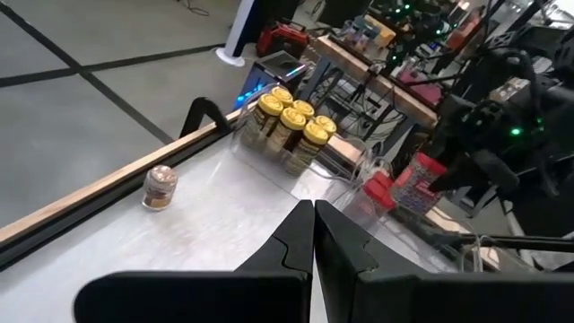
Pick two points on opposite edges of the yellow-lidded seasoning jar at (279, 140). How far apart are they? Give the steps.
Physical size ≈ 10.3 cm
Endpoints: (269, 156), (298, 111)
Size in pixels = sqrt((298 - 269)^2 + (156 - 111)^2) = 54 px
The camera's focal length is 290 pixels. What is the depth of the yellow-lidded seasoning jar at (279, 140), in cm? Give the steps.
Depth = focal length * physical size / size in pixels = 290 * 10.3 / 54 = 55.3 cm
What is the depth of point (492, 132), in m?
0.366
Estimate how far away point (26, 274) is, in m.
0.295
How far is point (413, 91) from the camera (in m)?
1.638
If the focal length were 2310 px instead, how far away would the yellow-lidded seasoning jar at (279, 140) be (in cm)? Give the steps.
Depth = focal length * physical size / size in pixels = 2310 * 10.3 / 54 = 440.6 cm
